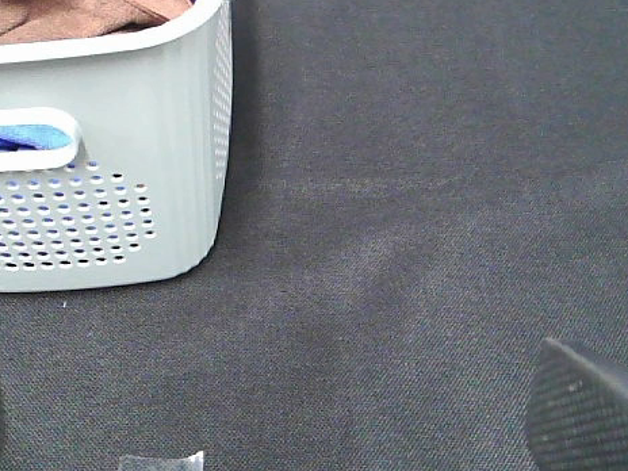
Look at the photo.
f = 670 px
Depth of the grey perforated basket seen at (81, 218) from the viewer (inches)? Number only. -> 13.8
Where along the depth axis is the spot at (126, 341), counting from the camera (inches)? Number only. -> 15.5
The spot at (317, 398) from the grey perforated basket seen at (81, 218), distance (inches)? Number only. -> 6.4
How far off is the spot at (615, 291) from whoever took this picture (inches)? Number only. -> 17.2
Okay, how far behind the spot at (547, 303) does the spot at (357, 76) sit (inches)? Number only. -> 5.1
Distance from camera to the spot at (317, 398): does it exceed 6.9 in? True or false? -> true
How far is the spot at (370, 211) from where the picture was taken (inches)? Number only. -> 18.4
